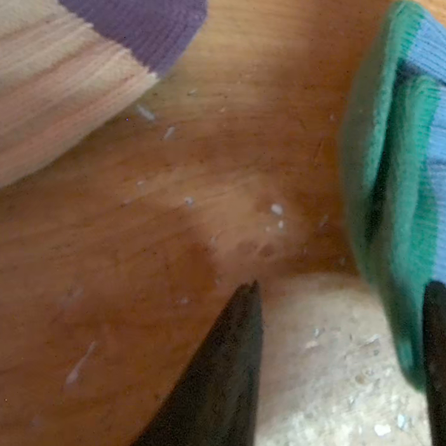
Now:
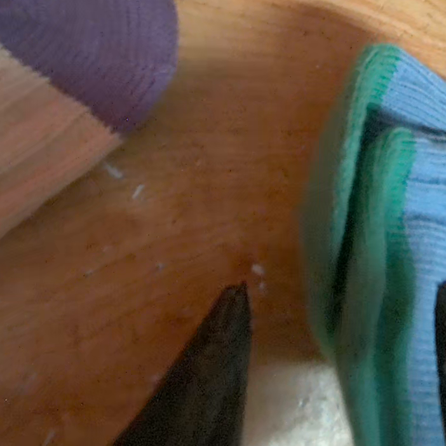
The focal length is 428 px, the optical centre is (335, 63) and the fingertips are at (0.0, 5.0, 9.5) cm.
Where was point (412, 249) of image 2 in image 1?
[434, 189]
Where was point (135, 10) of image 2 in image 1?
out of view
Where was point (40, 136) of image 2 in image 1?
[86, 73]
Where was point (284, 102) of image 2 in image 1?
[300, 59]
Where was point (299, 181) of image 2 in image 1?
[317, 129]
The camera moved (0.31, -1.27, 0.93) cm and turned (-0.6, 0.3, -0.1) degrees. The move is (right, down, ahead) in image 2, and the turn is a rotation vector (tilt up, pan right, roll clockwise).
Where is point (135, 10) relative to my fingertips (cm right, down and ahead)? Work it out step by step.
Same point in image 1: out of view, so can't triangulate
Depth ≈ 8.6 cm
Right of the camera = (x − centre x) × depth / focal length = (135 − 335) × 8.6 / 428 = -4.0 cm
Down from the camera = (y − centre y) × depth / focal length = (10 − 63) × 8.6 / 428 = -1.1 cm
From the fingertips = (right, down, depth) − fingertips = (-4.0, -1.1, 8.6) − (0.0, 5.0, 9.5) = (-4.0, -6.1, -0.9) cm
Between the fingers? no
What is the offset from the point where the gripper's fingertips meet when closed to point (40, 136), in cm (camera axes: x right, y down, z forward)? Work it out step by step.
Same point in image 1: (86, 73)
Lens distortion: small
With the camera's turn undone = (86, 73) rotated by (0.6, -0.3, 0.1) degrees = (83, 68)
Shift in y = 68 − 136 = -68 px
Pixels from centre = 68 − 63 = 5 px
Depth = (focal length × move down − pixels from centre × move ahead) / shift = (428 × (-1.27) − 5 × 0.93) / (-68) = (-543.56 − 4.65) / (-68) = -548.21 / (-68) = 8.1 cm
Right of the camera = (x − centre x) × depth / focal length = (40 − 335) × 8.1 / 428 = -5.6 cm
Down from the camera = (y − centre y) × depth / focal length = (136 − 63) × 8.1 / 428 = 1.4 cm
From the fingertips = (right, down, depth) − fingertips = (-5.6, 1.4, 8.1) − (0.0, 5.0, 9.5) = (-5.6, -3.6, -1.4) cm
Between the fingers? no
